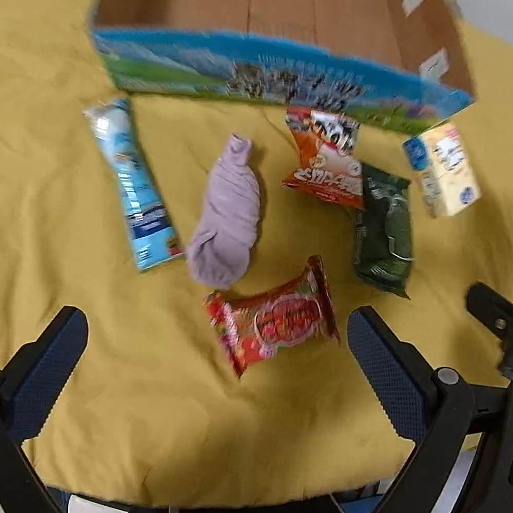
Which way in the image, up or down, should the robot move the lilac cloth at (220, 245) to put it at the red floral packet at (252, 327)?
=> down
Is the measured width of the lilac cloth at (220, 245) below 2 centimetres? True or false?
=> false
